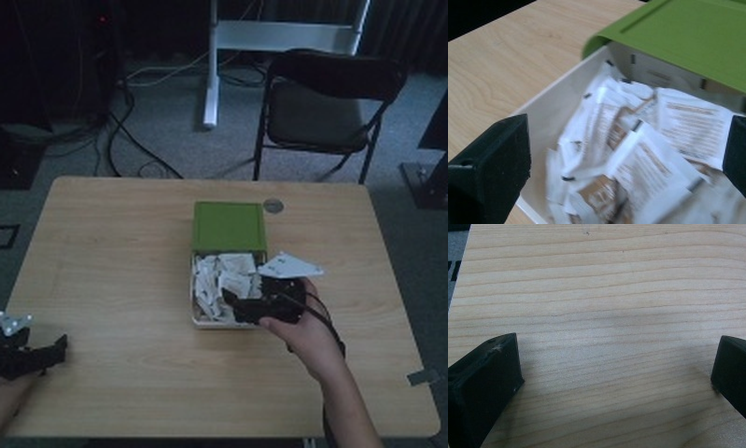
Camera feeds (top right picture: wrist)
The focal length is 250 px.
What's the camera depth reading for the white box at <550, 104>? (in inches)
7.0 inches.

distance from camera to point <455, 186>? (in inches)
2.4 inches.

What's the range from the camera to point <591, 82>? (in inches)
7.9 inches.

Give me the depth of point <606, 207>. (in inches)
6.3 inches.

